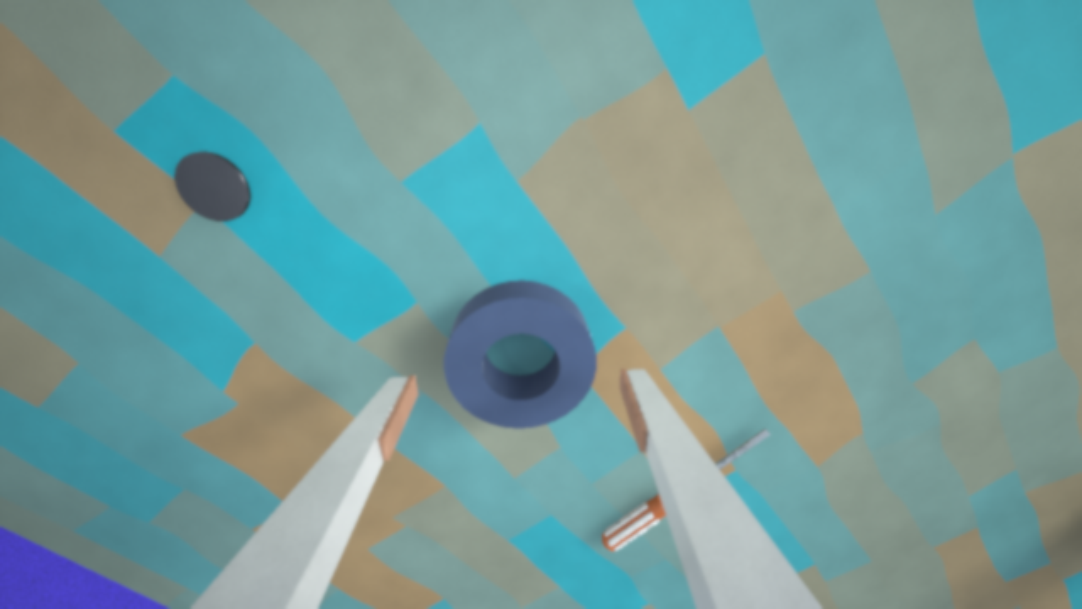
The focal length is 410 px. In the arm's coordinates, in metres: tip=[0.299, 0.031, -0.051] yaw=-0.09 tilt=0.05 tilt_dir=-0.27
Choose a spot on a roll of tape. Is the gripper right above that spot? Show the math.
Roll of tape: at (528, 389)
Spot straight below the gripper: (517, 338)
Offset right in the picture ≈ 0.004 m
Offset up in the picture ≈ -0.020 m
Picture right, in the arm's axes = (cos(yaw), sin(yaw)) = (cos(-0.09), sin(-0.09)) = (0.996, -0.090)
Picture up, in the arm's axes = (-sin(yaw), cos(yaw)) = (0.090, 0.996)
Move = offset right × picture right + offset up × picture up = 0.004 × (0.996, -0.090) + (-0.020) × (0.090, 0.996) = (0.002, -0.020) m
New position = tip + move = (0.299, 0.031) + (0.002, -0.020) = (0.301, 0.011) m
Length of the move = √(0.002² + (-0.020)²) = 0.02010 m
Lined up (within 0.02 m)? 0.02010 ≥ 0.02, so no
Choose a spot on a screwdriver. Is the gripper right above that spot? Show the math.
Screwdriver: at (655, 510)
Spot straight below the gripper: (517, 338)
Offset right in the picture ≈ 0.068 m
Offset up in the picture ≈ -0.103 m
Picture right, in the arm's axes = (cos(yaw), sin(yaw)) = (cos(-0.09), sin(-0.09)) = (0.996, -0.090)
Picture up, in the arm's axes = (-sin(yaw), cos(yaw)) = (0.090, 0.996)
Move = offset right × picture right + offset up × picture up = 0.068 × (0.996, -0.090) + (-0.103) × (0.090, 0.996) = (0.058, -0.109) m
New position = tip + move = (0.299, 0.031) + (0.058, -0.109) = (0.357, -0.078) m
Length of the move = √(0.058² + (-0.109)²) = 0.123 m
Lined up (within 0.02 m)? 0.123 ≥ 0.02, so no
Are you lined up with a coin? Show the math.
Coin: at (212, 186)
Spot straight below the gripper: (517, 338)
Offset right in the picture ≈ -0.107 m
Offset up in the picture ≈ 0.070 m
Picture right, in the arm's axes = (cos(yaw), sin(yaw)) = (cos(-0.09), sin(-0.09)) = (0.996, -0.090)
Picture up, in the arm's axes = (-sin(yaw), cos(yaw)) = (0.090, 0.996)
Move = offset right × picture right + offset up × picture up = -0.107 × (0.996, -0.090) + 0.070 × (0.090, 0.996) = (-0.100, 0.079) m
New position = tip + move = (0.299, 0.031) + (-0.100, 0.079) = (0.199, 0.110) m
Length of the move = √((-0.100)² + 0.079²) = 0.127 m
Lined up (within 0.02 m)? 0.127 ≥ 0.02, so no
